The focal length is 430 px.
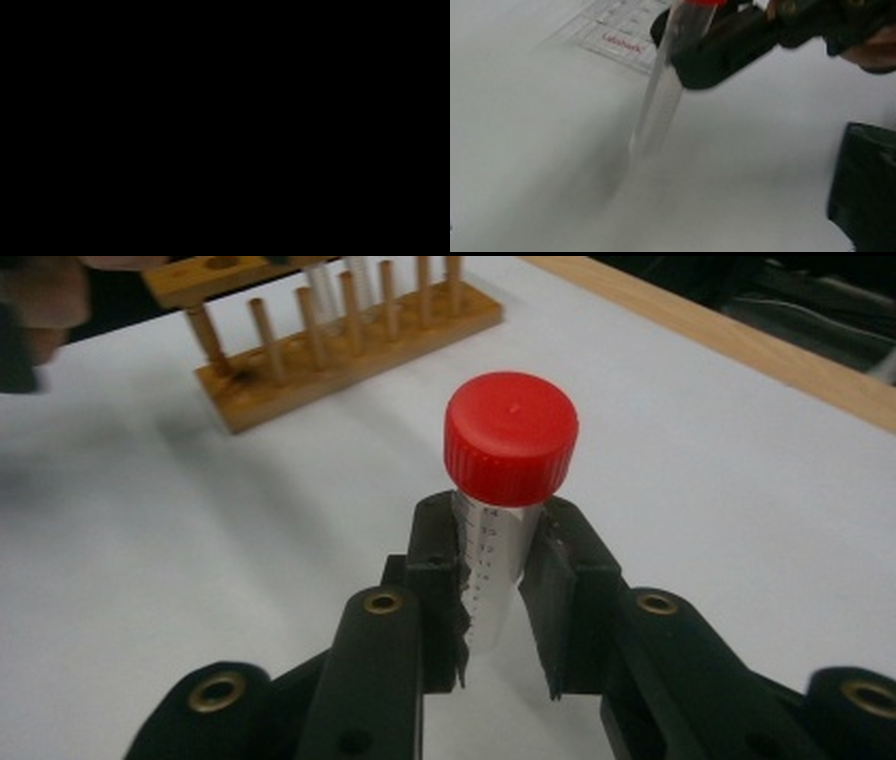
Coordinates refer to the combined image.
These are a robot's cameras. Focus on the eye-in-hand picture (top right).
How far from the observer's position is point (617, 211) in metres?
0.27

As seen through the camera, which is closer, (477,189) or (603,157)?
(477,189)

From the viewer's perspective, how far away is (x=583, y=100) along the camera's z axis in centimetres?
33.8

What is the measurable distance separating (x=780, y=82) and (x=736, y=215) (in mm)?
169

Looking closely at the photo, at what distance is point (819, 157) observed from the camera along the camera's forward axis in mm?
353

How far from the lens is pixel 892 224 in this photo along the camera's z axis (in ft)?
0.26

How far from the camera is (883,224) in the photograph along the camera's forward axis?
3.21 inches

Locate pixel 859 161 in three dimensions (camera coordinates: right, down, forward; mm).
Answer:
(33, 7, 86)

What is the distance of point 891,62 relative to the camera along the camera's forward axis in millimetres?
235

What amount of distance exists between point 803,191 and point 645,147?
0.14 meters

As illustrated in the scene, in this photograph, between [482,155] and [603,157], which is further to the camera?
[603,157]

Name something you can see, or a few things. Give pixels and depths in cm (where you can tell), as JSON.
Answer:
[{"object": "red-capped tube", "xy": [666, 86], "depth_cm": 19.7}, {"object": "clear plastic rack", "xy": [627, 27]}]

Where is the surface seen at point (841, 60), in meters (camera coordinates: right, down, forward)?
(0.166, -0.066, 0.470)

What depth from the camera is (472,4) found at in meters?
0.40

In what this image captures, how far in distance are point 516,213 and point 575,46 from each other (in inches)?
7.38

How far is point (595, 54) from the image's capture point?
0.39 meters

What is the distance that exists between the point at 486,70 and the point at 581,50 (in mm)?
89

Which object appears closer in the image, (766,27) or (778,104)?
(766,27)
